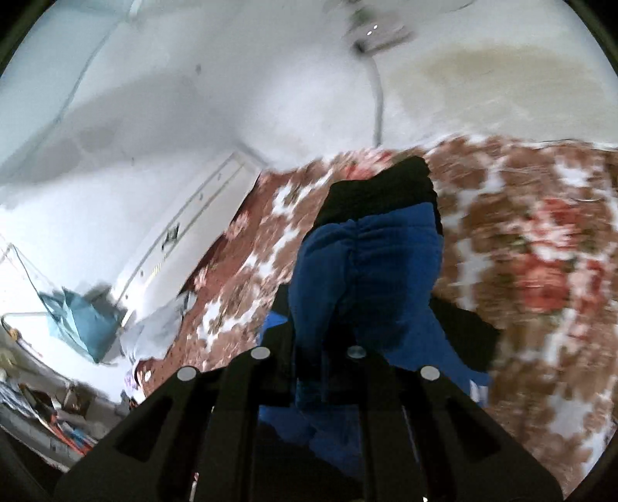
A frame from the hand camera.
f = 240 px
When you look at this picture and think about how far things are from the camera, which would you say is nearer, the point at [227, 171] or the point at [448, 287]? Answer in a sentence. Between the point at [227, 171] and the point at [448, 287], the one more in the foreground is the point at [448, 287].
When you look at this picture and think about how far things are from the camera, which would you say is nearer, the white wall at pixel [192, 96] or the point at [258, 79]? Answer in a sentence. Between the white wall at pixel [192, 96] and the point at [258, 79], the one more in the foreground is the point at [258, 79].
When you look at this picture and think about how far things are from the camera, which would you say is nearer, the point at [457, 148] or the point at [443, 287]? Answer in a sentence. Between the point at [457, 148] and the point at [443, 287], the one more in the foreground is the point at [443, 287].
